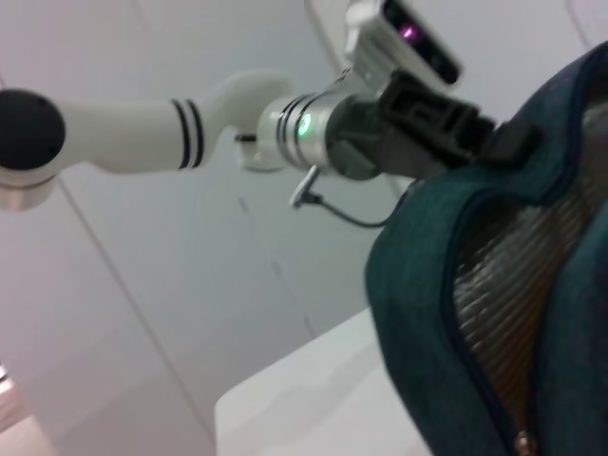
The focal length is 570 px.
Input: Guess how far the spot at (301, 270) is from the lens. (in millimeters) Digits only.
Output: 1528
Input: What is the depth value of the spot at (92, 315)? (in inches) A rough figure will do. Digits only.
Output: 57
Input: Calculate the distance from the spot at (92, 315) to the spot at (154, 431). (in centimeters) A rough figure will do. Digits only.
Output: 34
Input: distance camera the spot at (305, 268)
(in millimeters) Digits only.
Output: 1529
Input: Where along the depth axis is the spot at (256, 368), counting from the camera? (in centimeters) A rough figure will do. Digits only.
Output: 154
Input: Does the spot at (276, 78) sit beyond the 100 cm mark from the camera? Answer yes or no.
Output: No.
